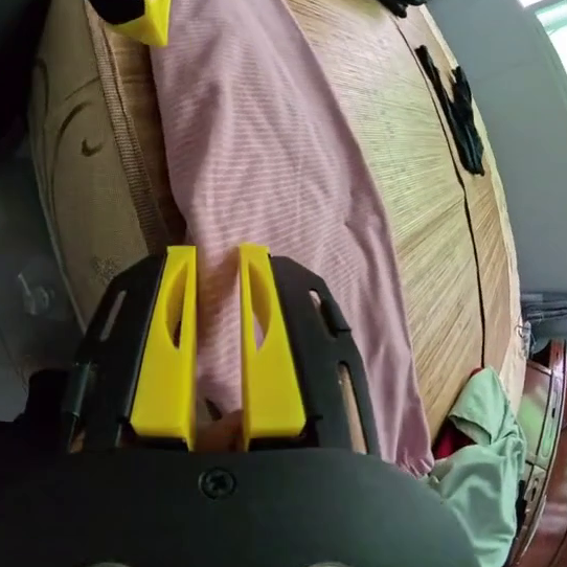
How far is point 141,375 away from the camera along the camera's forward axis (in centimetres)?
6.6

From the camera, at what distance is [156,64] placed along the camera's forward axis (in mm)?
144

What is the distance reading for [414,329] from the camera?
1.334 feet

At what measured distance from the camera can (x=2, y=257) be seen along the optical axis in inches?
17.65

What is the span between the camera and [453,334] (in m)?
0.536

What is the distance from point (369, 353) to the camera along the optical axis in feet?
0.948

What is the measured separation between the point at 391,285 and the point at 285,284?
0.794 feet

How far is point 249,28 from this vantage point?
7.80 inches

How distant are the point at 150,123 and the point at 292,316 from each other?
158 millimetres

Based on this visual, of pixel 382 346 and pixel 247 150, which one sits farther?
pixel 382 346

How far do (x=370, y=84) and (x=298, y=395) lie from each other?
1.568ft

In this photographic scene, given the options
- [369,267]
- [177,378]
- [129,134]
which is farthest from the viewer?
[369,267]

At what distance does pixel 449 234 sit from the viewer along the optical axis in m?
0.537

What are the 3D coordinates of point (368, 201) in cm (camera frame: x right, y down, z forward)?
(9.3, -8.5, 29.9)

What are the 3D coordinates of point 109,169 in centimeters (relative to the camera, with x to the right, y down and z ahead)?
(-10.8, -7.2, 15.2)

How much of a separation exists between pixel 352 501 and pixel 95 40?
267 millimetres

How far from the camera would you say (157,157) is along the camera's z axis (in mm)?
160

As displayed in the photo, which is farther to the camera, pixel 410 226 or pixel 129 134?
pixel 410 226

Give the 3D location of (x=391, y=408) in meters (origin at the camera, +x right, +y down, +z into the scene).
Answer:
(0.130, 0.144, 0.316)

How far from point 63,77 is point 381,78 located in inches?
18.66

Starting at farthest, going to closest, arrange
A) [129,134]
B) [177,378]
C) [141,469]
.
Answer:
[129,134], [177,378], [141,469]

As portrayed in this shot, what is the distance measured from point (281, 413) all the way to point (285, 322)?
2.9cm
